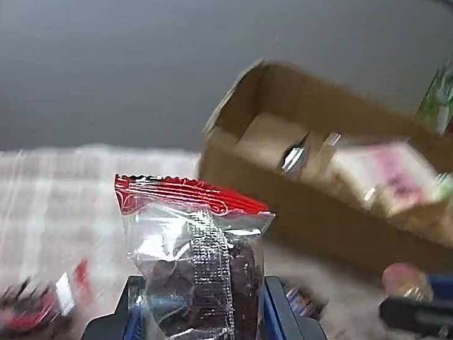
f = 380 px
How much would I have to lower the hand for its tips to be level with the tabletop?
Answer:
8.3 cm
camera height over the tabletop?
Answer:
19.6 cm
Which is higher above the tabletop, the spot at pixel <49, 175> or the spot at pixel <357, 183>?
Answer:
the spot at pixel <357, 183>
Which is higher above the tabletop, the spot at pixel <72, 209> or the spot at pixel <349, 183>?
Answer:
the spot at pixel <349, 183>
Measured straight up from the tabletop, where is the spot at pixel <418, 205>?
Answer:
3.9 cm
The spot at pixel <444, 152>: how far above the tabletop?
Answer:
4.9 cm
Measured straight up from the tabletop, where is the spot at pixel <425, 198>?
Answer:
4.2 cm
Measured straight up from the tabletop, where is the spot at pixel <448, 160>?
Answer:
4.3 cm
